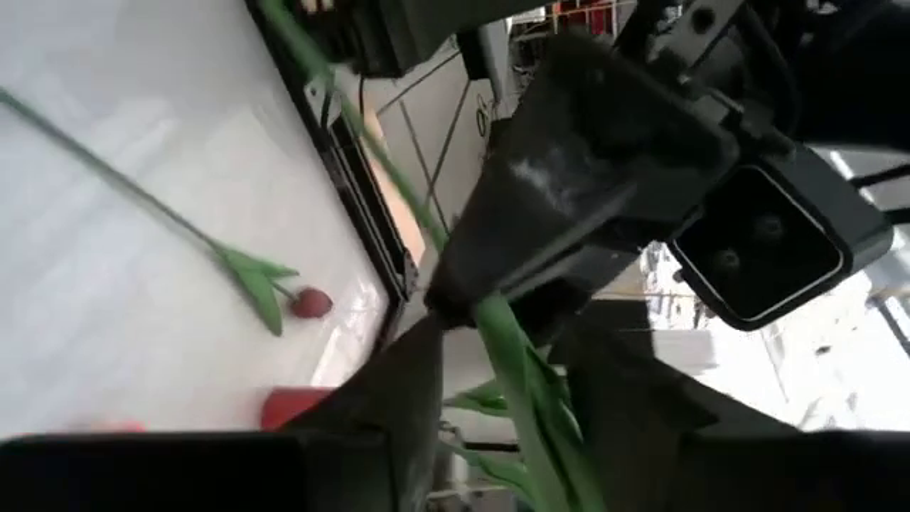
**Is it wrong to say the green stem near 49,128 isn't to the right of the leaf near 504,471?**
no

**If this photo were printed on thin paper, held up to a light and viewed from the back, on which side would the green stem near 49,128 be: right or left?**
right

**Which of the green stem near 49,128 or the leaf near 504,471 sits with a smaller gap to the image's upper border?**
the green stem

